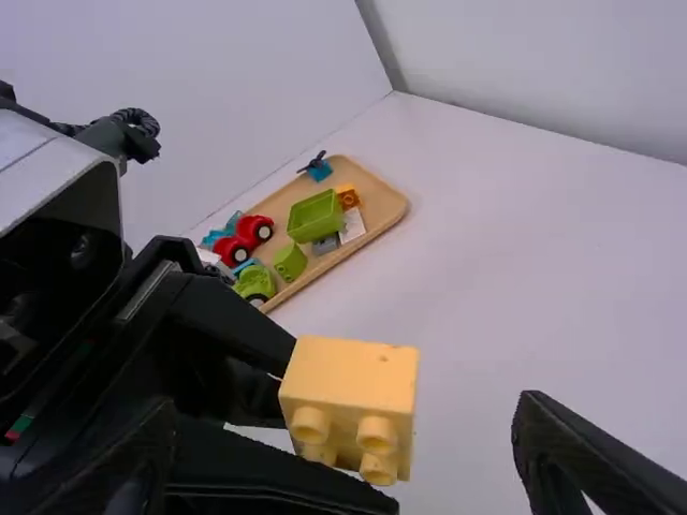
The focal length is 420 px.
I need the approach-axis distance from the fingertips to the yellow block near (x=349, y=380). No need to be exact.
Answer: Something like 1cm.
